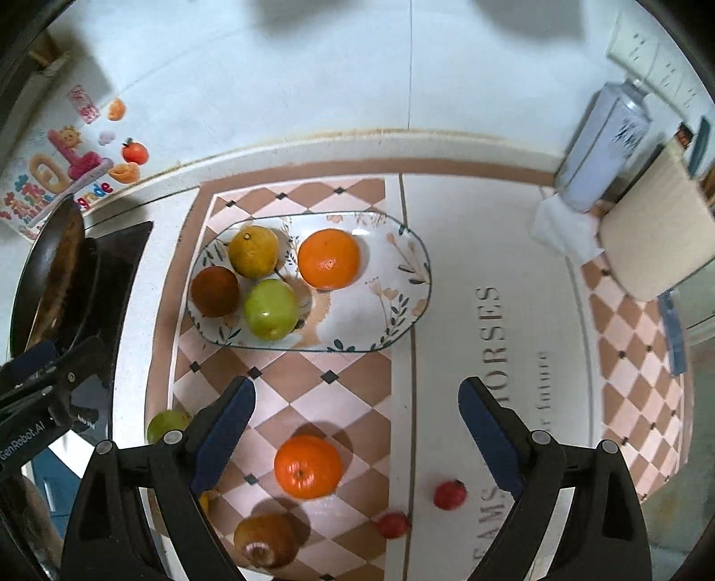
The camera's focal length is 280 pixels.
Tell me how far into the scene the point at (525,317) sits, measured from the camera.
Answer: 273 millimeters
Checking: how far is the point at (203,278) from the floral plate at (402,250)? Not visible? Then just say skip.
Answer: 216 millimeters
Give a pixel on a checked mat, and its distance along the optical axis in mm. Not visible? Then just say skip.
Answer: (313,393), 267 millimeters
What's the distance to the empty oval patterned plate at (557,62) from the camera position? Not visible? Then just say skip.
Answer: skip
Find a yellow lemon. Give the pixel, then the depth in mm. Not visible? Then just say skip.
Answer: (254,251), 264 millimeters
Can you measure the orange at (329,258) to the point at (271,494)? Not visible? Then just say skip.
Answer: 253 millimeters
